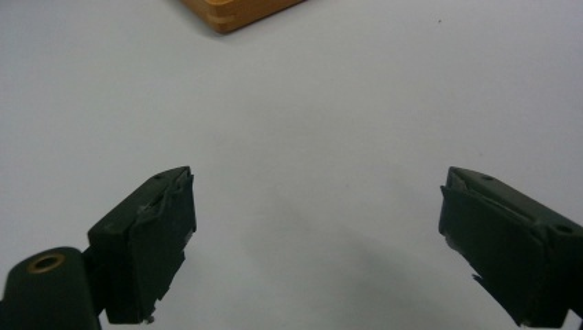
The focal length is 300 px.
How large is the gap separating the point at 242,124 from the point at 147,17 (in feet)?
0.40

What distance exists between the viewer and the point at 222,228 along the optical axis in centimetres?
13.2

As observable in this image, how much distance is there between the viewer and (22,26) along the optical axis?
20.2 cm

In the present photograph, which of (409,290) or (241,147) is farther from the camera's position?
(241,147)

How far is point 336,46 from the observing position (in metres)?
0.20

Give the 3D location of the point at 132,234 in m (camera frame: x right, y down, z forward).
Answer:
(-0.032, 0.014, 0.061)

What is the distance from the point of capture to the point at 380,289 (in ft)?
0.40

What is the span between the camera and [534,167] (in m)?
0.15

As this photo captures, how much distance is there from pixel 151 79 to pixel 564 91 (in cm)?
25.2

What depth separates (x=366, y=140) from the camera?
0.16 metres

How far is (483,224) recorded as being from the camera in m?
0.07

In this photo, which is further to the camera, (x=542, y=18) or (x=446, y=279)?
(x=542, y=18)

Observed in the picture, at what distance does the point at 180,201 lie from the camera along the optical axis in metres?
0.08

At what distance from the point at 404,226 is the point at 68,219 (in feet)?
0.49

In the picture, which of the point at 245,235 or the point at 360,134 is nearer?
the point at 245,235

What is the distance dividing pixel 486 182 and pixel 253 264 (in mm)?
90

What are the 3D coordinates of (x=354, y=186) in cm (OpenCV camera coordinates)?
(3.1, 1.1, 14.5)

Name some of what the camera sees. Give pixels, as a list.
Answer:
- board (237, 13)
